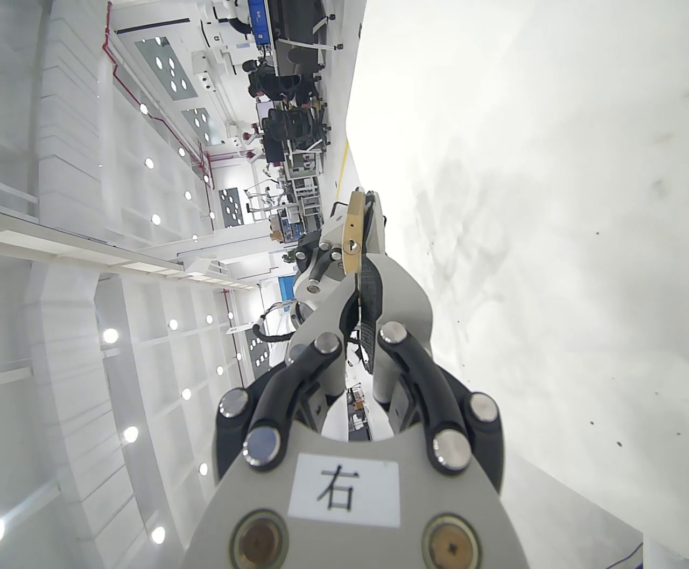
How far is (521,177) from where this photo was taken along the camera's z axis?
0.183m

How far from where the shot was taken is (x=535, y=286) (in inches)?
7.81

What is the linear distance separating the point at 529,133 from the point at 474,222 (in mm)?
91

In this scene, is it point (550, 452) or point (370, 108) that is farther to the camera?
point (370, 108)

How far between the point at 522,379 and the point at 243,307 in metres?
6.775

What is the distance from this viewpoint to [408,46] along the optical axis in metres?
0.265

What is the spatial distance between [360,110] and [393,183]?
16.5 centimetres

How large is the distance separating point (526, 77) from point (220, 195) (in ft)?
23.805

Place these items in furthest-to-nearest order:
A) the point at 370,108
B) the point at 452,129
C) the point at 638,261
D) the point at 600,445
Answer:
the point at 370,108 → the point at 452,129 → the point at 600,445 → the point at 638,261

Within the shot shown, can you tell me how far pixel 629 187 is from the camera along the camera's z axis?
0.122 metres

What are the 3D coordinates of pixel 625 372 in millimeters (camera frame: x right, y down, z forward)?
(164, 59, 148)

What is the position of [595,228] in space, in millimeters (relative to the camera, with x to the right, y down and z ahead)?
(139, -27, 145)

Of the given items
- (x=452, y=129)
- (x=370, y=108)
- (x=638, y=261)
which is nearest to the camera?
(x=638, y=261)

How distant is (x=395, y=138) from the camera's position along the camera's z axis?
0.355 m

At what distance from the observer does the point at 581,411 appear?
18.6cm

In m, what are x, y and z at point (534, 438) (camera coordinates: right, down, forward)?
(0.176, 0.159, 0.245)

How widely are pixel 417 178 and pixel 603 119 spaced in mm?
210

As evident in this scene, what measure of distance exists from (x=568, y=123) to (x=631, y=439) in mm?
199

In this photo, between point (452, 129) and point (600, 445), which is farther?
point (452, 129)

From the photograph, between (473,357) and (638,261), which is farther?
(473,357)

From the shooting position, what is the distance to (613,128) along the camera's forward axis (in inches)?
4.76

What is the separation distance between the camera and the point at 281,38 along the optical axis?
2448 millimetres

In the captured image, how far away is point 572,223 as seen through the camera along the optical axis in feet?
0.516
